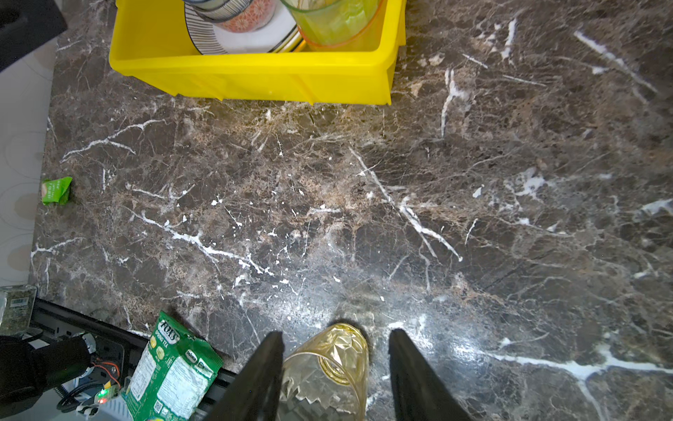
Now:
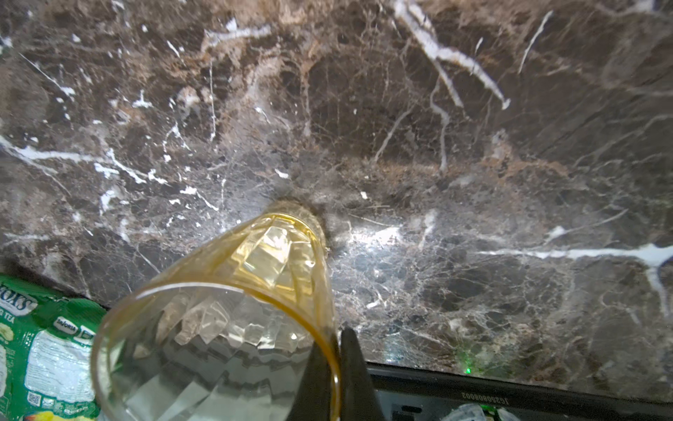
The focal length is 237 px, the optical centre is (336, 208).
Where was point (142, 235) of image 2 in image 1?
[251, 303]
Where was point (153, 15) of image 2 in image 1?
[288, 198]
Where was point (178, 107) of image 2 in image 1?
[289, 238]
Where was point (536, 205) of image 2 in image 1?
[488, 320]
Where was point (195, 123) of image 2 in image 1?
[295, 247]
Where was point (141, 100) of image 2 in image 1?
[272, 232]
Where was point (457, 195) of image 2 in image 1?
[438, 307]
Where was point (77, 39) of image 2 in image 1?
[251, 203]
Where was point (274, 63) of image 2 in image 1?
[340, 224]
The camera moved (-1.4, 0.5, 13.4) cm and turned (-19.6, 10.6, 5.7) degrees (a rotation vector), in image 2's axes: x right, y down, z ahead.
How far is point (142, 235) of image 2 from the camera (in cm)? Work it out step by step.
Match in image 1: (251, 303)
Lens distortion: small
Corrected for the turn = (251, 303) rotated by (19.6, -10.6, -5.7) degrees = (213, 231)
Shift in x = 213 - 142 = 71 px
Pixels from centre = 213 - 336 = -123 px
Depth = (focal length * move right - pixels from centre * move ahead) / shift = (237 * (-1.4) - (-123) * 13.4) / 71 = (-331.8 - (-1648.2)) / 71 = 1316.4 / 71 = 18.5 cm
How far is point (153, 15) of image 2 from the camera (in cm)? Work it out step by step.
Match in image 1: (288, 198)
Lens distortion: small, but non-square pixels can throw off triangulation
Depth ~ 14.5 cm
